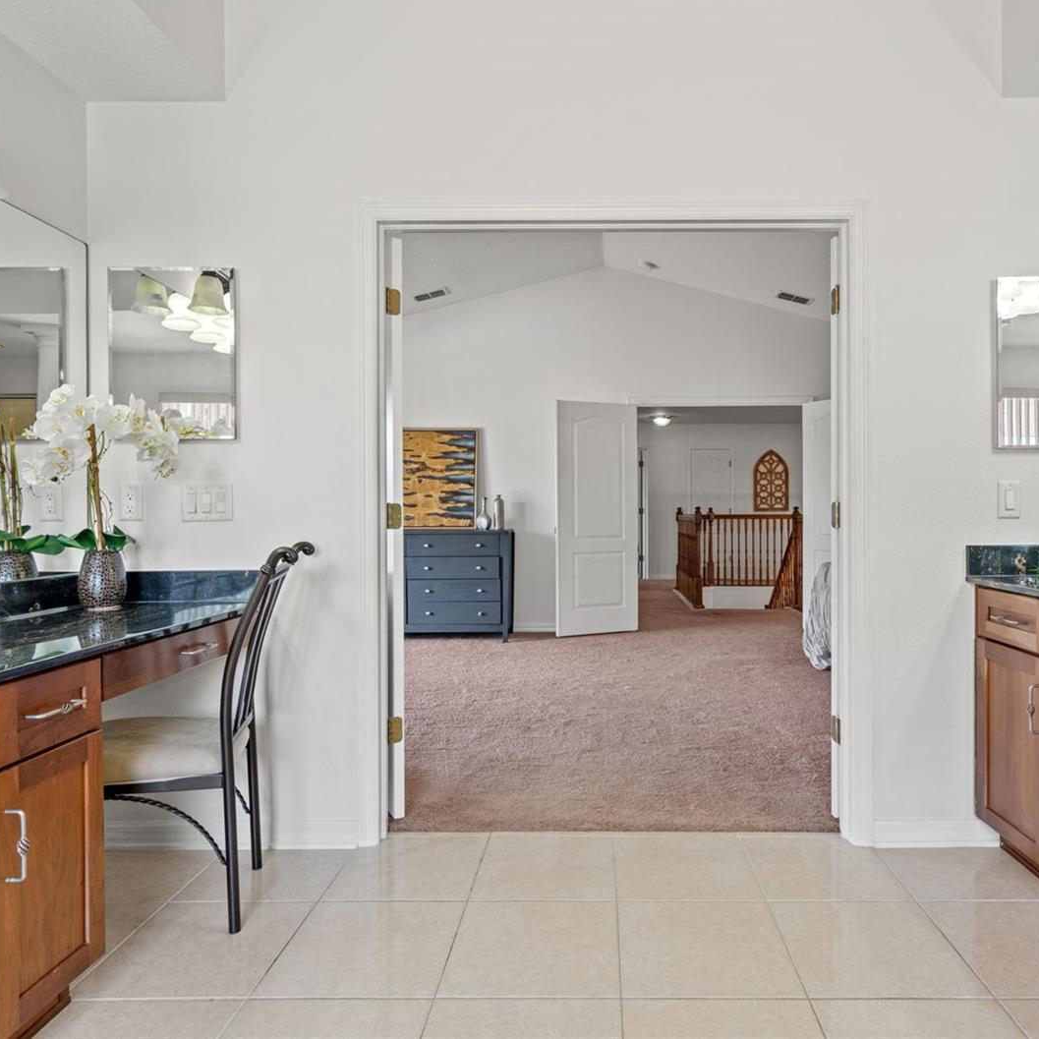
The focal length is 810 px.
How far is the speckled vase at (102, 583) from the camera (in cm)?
242.4
